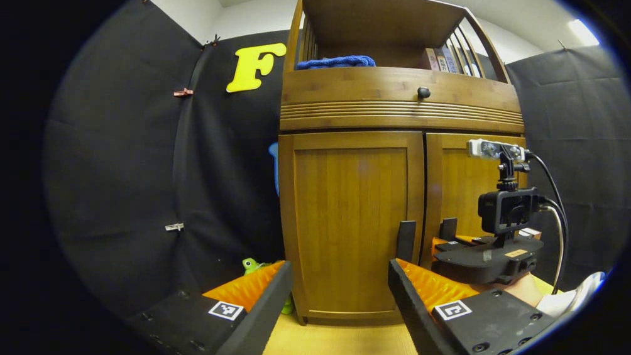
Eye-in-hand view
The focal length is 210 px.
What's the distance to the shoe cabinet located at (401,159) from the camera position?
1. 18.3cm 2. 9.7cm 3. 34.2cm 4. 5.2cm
3
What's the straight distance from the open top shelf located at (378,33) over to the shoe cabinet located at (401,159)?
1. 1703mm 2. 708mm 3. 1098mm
2
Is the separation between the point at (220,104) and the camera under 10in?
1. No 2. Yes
1
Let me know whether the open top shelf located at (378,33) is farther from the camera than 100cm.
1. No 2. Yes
1
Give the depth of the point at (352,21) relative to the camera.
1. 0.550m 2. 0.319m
1
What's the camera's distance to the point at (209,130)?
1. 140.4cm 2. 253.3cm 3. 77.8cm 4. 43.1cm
3
